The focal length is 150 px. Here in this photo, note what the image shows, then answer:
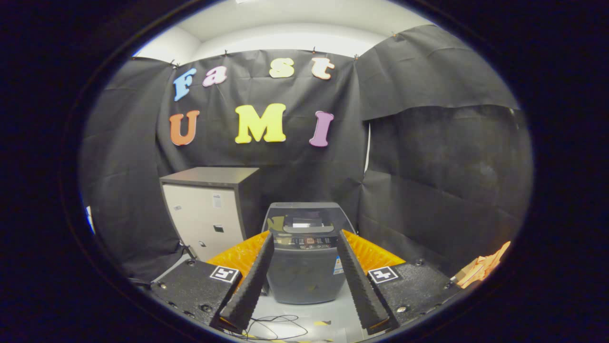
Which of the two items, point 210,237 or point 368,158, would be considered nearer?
point 210,237

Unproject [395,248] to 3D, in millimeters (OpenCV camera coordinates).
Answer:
(530, 531, 717)

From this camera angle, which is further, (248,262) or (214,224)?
(214,224)

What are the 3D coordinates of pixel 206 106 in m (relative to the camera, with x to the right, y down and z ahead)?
(-0.790, -0.586, 0.868)

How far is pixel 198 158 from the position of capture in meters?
0.946

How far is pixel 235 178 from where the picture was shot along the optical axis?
1.737 ft

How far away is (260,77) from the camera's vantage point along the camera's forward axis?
900 mm

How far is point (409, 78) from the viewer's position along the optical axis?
1.691 feet

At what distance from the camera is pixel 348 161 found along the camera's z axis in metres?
1.123

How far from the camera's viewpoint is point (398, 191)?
787 millimetres

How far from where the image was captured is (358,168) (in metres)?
1.106

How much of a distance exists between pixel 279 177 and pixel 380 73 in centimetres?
115.0

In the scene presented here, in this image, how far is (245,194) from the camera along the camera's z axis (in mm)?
541

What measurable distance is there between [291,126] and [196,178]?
0.769 metres

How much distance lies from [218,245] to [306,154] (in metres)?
0.890

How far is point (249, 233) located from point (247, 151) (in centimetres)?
68.4

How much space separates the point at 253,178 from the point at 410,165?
0.808 meters

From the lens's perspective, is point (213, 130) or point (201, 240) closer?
point (201, 240)

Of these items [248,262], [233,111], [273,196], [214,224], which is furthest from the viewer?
[273,196]

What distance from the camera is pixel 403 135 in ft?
2.375

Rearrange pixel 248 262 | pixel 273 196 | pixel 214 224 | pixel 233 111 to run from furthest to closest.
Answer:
pixel 273 196 → pixel 233 111 → pixel 214 224 → pixel 248 262

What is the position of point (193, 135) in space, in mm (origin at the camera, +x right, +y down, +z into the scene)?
(-887, -339, 895)

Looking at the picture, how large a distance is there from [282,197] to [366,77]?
1.283 meters
